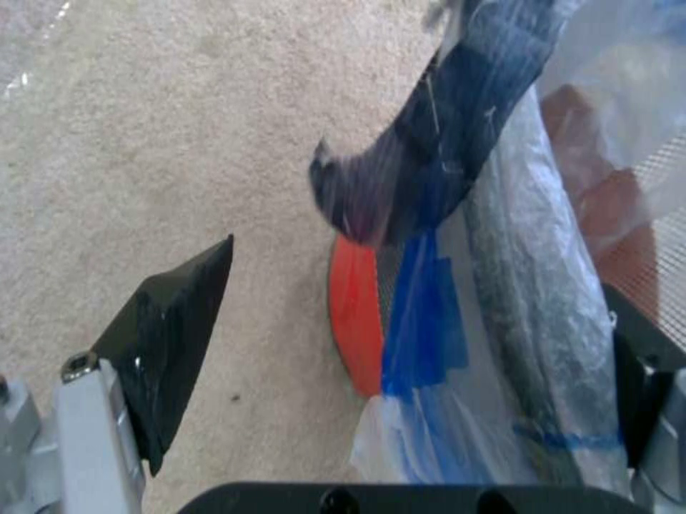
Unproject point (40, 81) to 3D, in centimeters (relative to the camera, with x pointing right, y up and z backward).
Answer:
(-25.7, 11.1, -29.4)

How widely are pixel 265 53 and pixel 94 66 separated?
0.151 m

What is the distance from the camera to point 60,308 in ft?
0.893

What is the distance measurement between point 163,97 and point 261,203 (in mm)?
113

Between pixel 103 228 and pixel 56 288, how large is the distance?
0.048 m

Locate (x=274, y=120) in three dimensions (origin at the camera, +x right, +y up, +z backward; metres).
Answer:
(-0.066, 0.099, -0.337)

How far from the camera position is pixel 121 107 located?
30.6 centimetres

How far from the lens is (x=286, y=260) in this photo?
32.1cm

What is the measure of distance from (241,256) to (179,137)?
9.9 centimetres

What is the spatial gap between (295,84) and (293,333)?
18.4 cm

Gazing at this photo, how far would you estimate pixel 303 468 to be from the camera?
0.297 metres

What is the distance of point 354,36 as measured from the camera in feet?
1.222

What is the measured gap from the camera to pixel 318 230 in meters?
0.333

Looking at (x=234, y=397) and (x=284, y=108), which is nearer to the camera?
(x=234, y=397)

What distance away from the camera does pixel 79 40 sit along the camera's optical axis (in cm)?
30.6

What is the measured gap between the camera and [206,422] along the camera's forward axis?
0.285m

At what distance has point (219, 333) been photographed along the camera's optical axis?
297 millimetres

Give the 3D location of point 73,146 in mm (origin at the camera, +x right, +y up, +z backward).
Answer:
(-228, 70, -292)

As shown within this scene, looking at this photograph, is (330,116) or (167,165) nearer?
(167,165)

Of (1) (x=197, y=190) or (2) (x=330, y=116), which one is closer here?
(1) (x=197, y=190)

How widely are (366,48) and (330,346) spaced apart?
0.783 ft
